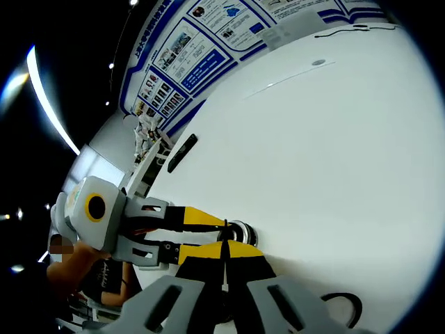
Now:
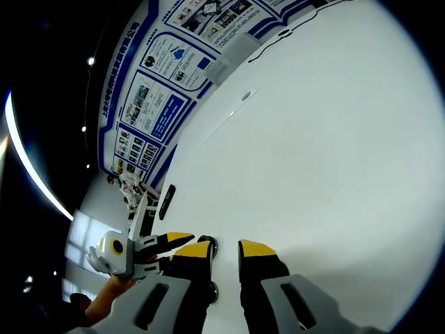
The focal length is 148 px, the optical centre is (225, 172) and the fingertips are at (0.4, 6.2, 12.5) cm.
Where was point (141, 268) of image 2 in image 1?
[128, 246]
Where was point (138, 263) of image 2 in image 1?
[124, 235]
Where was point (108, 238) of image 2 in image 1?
[85, 191]
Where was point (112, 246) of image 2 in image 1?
[87, 207]
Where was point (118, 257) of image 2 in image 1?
[93, 225]
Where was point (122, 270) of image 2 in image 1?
[96, 244]
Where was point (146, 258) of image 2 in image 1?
[137, 228]
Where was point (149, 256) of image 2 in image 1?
[143, 227]
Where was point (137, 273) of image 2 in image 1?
[120, 252]
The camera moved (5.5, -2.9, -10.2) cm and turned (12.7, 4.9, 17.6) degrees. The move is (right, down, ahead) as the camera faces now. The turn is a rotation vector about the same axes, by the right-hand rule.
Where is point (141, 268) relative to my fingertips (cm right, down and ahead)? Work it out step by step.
Same point in image 1: (128, 246)
Lens distortion: significant, but it mostly cancels in the depth
Without the rotation = (128, 246) rotated by (-12.7, -4.9, -17.6) degrees = (128, 337)
Shift in y = 337 − 268 = 69 px
Pixels from centre = 337 − 172 = 165 px
Depth = (focal length × move down − pixels from centre × move ahead) / shift = (148 × (-2.9) − 165 × (-10.2)) / 69 = (-429.2 − (-1683)) / 69 = 1253.8 / 69 = 18.2 cm
Right of the camera ≈ -14.4 cm
Down from the camera ≈ 16.4 cm
From the fingertips = (right, down, depth) − fingertips = (-14.4, 16.4, 18.2) − (0.4, 6.2, 12.5) = (-14.8, 10.2, 5.7) cm
Would closing now pinch that exact spot? no
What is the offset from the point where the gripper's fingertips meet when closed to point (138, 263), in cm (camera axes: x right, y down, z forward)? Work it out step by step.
Same point in image 1: (124, 235)
Lens distortion: too large to triangulate
Depth ≈ 19.2 cm
Right of the camera ≈ -15.6 cm
Down from the camera ≈ 16.3 cm
From the fingertips = (right, down, depth) − fingertips = (-15.6, 16.3, 19.2) − (0.4, 6.2, 12.5) = (-16.0, 10.1, 6.7) cm
Would closing now pinch that exact spot? no
